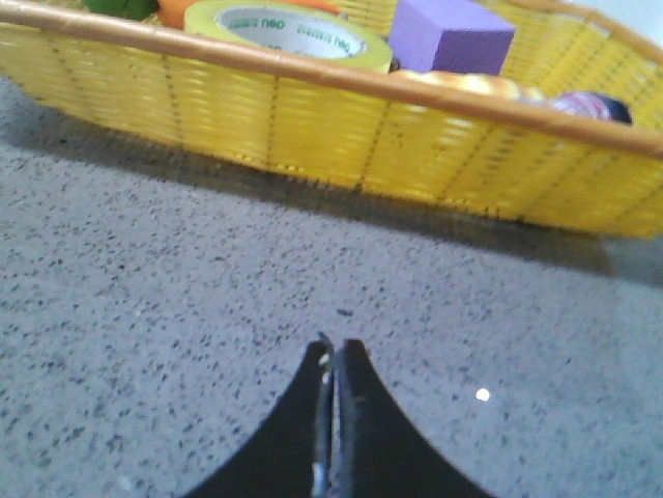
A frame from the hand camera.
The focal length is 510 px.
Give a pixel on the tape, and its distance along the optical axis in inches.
290,32, 12.3 inches
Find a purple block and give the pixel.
450,36
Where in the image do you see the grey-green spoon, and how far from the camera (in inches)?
Not in view.
